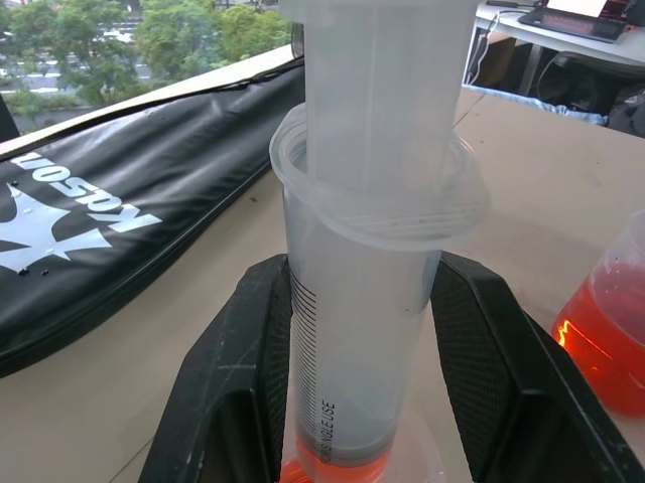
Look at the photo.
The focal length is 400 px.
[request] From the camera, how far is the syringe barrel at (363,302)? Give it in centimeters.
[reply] The depth is 8.4 centimeters.
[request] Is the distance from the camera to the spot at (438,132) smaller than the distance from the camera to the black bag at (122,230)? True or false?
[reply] True.
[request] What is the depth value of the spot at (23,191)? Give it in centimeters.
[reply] Close to 31.4 centimeters.
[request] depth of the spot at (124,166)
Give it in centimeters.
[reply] 35.1 centimeters from the camera.
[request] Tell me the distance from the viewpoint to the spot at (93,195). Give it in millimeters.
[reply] Maybe 321 millimeters.
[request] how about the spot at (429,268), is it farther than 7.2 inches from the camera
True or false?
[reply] False.
